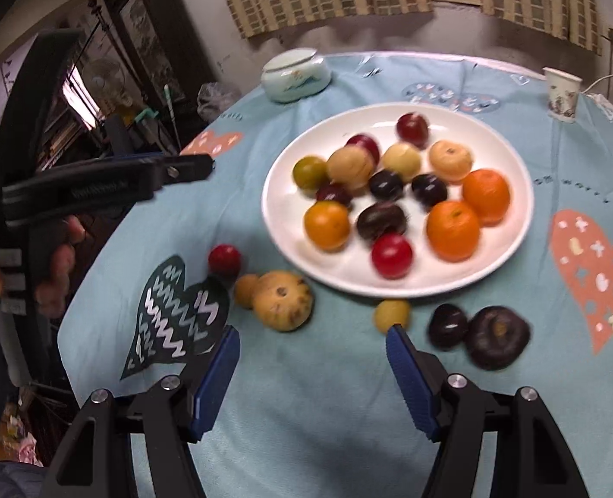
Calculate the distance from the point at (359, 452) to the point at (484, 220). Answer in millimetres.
The distance is about 193 mm.

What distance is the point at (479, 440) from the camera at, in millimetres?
I'd estimate 44 mm.

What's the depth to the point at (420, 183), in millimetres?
Somewhere near 203 mm.

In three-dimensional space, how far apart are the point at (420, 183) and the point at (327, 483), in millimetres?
Around 238 mm, point to point.

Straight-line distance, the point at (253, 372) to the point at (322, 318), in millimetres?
Somewhere around 67 mm.

